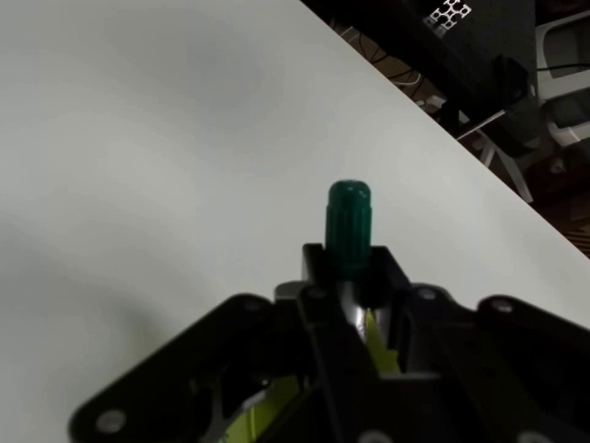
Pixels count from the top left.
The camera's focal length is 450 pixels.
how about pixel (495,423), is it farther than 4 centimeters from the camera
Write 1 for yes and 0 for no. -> 1
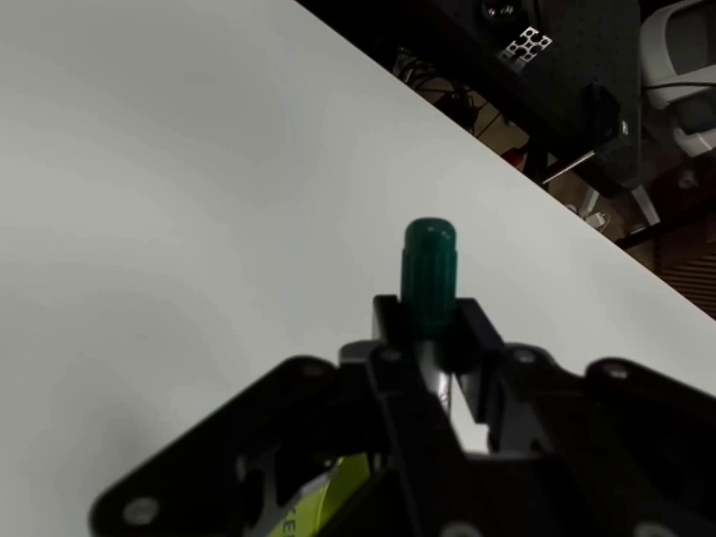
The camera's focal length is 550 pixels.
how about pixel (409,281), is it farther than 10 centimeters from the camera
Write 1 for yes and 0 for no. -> 1
